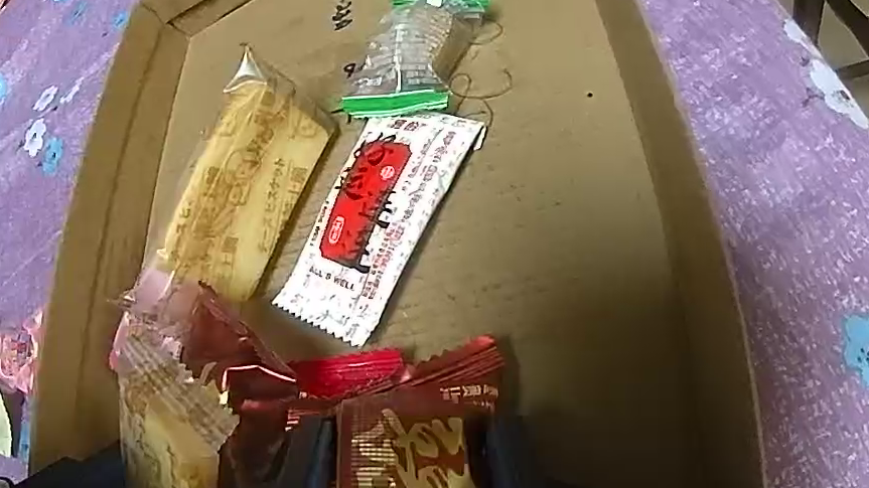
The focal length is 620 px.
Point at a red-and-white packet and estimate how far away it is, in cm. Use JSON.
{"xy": [396, 178], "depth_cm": 17.3}
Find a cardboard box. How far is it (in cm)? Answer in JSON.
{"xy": [575, 241], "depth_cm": 15.6}
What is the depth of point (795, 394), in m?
0.118
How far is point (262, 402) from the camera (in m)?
0.150
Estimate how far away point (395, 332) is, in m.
0.168
